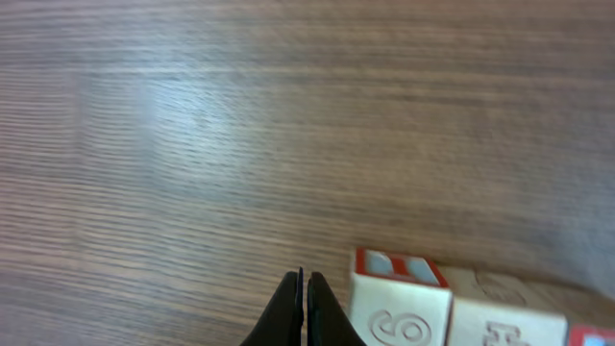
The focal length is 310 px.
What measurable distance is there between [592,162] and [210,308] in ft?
0.52

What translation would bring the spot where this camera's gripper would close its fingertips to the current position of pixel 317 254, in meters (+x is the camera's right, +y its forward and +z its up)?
(0.006, 0.033, 0.001)

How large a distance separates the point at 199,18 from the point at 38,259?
5.56 inches

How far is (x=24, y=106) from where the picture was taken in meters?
0.15

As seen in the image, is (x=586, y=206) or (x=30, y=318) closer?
(x=586, y=206)

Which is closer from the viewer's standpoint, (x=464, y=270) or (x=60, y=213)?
(x=464, y=270)

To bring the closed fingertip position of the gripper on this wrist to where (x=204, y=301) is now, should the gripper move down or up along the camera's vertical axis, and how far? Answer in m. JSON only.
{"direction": "down", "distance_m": 0.023}

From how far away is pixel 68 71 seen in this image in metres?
0.14

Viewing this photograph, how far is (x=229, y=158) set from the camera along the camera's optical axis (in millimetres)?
132

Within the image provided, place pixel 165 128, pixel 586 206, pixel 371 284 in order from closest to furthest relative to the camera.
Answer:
pixel 371 284
pixel 586 206
pixel 165 128

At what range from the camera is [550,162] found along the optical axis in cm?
11.1

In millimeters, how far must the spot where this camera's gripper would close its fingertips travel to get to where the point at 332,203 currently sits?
40

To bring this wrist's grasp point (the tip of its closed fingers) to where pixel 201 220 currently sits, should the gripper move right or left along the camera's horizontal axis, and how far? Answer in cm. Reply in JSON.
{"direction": "left", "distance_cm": 4.5}

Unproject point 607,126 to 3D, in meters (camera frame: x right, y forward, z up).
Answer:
(0.106, 0.108, 0.016)

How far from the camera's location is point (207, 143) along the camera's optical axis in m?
0.13

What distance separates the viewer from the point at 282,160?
0.13 m

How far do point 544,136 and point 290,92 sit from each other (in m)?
0.10

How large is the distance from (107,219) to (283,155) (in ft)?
0.30

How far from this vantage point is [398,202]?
4.76 inches

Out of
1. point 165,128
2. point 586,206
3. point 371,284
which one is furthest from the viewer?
point 165,128

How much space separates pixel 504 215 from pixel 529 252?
1.6 centimetres

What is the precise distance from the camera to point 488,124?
114 mm

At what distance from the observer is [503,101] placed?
0.369 ft

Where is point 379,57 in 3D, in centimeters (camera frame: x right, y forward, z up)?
(2.9, 11.9, 4.4)

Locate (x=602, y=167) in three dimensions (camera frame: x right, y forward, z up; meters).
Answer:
(0.105, 0.108, 0.002)

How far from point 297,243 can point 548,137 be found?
10.1cm
